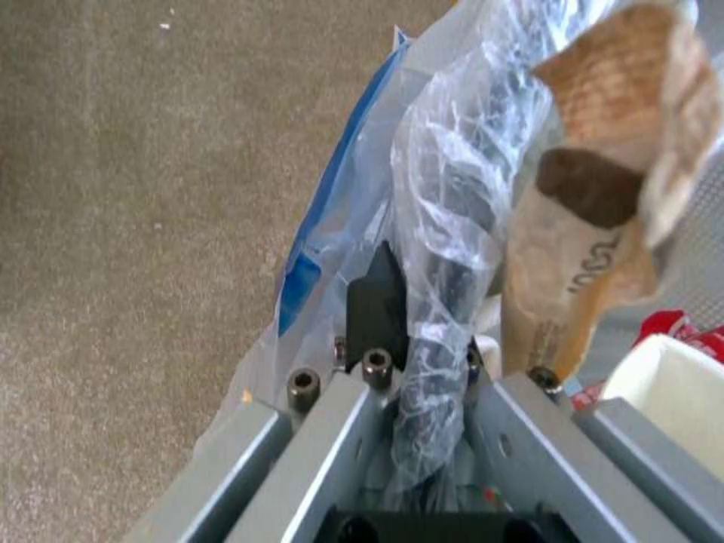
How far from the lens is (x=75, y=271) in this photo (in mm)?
348

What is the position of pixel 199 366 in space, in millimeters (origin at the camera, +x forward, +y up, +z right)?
(360, -68, -158)

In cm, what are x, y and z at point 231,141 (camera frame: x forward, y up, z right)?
(44.0, 11.9, -15.4)

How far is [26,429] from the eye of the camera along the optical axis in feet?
1.002

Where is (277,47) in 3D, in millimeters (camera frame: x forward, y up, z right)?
(503, 233, -113)

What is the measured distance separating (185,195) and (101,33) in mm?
186

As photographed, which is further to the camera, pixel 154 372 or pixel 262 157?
pixel 262 157

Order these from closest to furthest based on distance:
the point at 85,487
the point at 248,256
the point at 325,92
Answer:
1. the point at 85,487
2. the point at 248,256
3. the point at 325,92

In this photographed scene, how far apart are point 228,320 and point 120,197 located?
0.488 feet

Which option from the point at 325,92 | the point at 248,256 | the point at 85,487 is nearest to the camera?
the point at 85,487

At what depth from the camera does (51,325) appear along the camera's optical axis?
0.331m

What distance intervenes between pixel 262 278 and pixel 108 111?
22.0 cm

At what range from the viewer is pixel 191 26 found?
0.469 m

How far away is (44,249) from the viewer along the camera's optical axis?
34.6 centimetres

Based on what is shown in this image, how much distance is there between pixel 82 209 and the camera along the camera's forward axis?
36.6 cm

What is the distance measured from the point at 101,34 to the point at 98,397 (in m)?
0.318

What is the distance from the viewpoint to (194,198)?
406mm

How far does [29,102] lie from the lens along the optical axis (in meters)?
0.379

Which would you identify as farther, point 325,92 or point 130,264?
point 325,92

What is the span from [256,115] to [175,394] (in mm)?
265

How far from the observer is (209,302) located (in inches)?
14.97

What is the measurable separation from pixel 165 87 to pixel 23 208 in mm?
171

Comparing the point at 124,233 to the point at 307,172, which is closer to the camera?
the point at 124,233
